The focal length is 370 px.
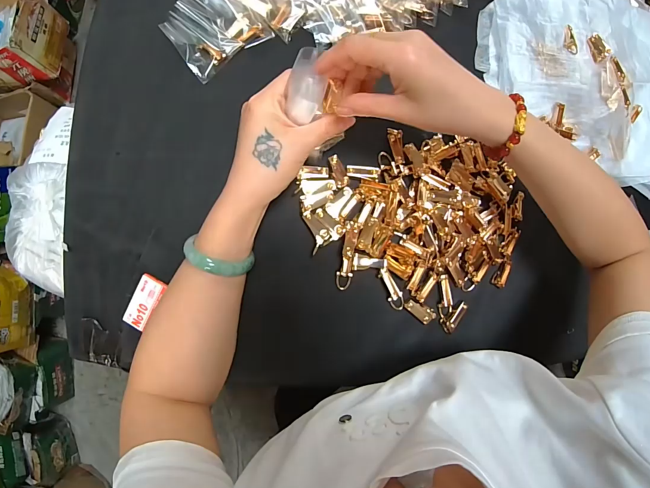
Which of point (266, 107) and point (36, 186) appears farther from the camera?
point (36, 186)

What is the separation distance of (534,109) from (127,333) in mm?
501

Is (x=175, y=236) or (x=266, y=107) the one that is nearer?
(x=266, y=107)

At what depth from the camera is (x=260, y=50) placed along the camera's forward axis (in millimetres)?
345

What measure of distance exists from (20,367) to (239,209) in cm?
97.1

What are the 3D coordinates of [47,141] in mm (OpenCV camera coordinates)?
(-347, -130, 354)

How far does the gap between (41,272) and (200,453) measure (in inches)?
12.63

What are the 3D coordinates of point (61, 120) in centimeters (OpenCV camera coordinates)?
(-33.4, -16.1, 36.5)

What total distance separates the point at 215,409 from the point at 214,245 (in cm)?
95.2

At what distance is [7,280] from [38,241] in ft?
2.007

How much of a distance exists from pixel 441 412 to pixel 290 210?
216 mm

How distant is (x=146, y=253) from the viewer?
0.326 m

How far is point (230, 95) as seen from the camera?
13.49 inches

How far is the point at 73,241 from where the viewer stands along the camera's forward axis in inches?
12.44

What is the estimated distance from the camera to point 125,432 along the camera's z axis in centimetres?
23.4

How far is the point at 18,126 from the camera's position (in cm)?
90.7

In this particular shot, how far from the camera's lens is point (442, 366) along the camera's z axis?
0.256 metres

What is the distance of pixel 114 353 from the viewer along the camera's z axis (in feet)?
1.056

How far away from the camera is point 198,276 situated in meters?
0.276

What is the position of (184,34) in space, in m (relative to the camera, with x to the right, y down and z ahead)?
(-0.140, -0.221, 0.319)
